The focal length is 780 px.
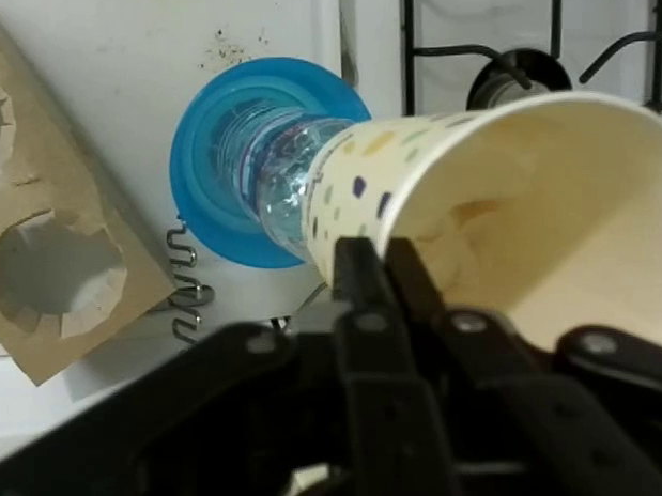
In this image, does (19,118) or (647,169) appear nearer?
(647,169)

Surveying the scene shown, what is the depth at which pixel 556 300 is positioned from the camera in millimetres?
236

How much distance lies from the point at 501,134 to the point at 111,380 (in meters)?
0.399

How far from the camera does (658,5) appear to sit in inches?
27.04

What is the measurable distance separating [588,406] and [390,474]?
0.031 meters

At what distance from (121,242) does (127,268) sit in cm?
1.8

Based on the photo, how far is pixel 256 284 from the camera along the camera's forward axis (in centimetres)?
58.5

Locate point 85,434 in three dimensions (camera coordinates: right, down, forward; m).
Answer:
(-0.031, 0.024, 0.097)

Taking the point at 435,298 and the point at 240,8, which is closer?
the point at 435,298

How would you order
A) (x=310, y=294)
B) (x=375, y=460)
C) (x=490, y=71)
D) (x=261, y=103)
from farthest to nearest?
(x=490, y=71), (x=310, y=294), (x=261, y=103), (x=375, y=460)

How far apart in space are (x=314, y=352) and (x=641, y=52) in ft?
2.115

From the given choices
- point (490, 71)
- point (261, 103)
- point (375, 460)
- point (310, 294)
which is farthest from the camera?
point (490, 71)

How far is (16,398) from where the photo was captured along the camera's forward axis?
0.519 metres

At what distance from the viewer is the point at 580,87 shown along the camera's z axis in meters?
0.687

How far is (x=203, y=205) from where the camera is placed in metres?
0.439

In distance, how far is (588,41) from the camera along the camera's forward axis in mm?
679

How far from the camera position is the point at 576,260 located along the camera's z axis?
9.05 inches

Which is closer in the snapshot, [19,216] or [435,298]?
[435,298]

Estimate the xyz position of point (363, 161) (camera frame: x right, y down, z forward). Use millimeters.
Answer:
(8, -23, 207)

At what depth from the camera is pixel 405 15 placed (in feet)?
2.037

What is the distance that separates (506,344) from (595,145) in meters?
0.098

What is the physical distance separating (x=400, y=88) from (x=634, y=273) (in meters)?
0.438

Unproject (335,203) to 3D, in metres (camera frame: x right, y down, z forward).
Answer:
(0.001, -0.012, 0.211)
